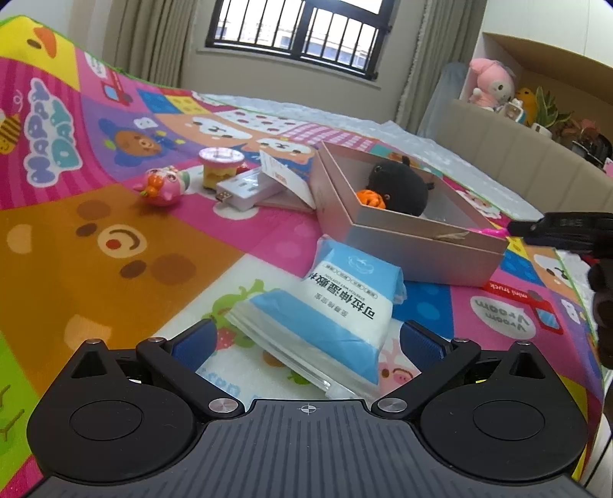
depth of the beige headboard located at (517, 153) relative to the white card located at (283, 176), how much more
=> 70.8 cm
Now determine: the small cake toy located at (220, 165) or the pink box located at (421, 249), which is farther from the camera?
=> The small cake toy
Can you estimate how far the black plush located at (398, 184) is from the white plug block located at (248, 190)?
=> 18.7 cm
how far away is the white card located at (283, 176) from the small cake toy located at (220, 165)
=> 7.3 cm
